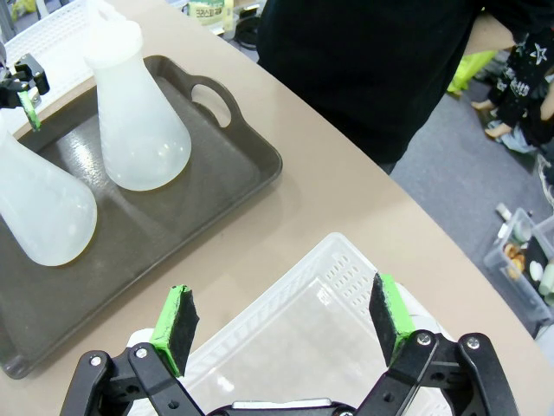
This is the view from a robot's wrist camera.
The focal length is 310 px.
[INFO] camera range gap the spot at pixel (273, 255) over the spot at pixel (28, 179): 10.5 cm
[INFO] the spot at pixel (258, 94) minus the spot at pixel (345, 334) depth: 12.5 cm
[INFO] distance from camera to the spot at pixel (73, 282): 27.6 cm
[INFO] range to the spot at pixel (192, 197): 33.1 cm
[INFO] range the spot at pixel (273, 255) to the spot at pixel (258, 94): 22.9 cm
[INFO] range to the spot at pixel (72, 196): 26.0 cm
